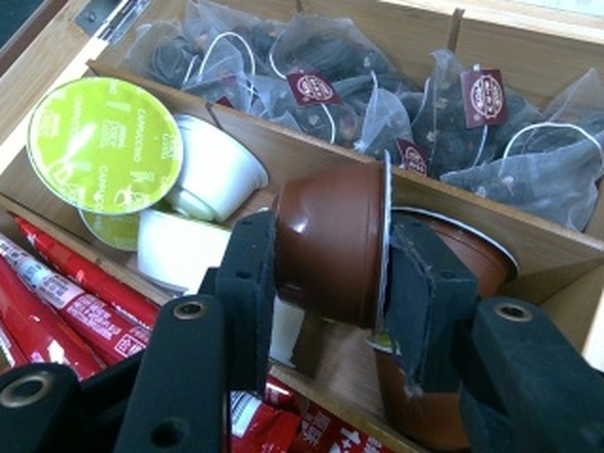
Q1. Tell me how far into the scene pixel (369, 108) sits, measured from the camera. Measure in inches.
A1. ~6 inches

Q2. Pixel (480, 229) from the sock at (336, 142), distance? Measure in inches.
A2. I can't tell, because I don't see any sock.

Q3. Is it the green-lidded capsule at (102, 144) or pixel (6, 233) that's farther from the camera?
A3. pixel (6, 233)

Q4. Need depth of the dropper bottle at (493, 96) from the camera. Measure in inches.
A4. I don't see a dropper bottle.

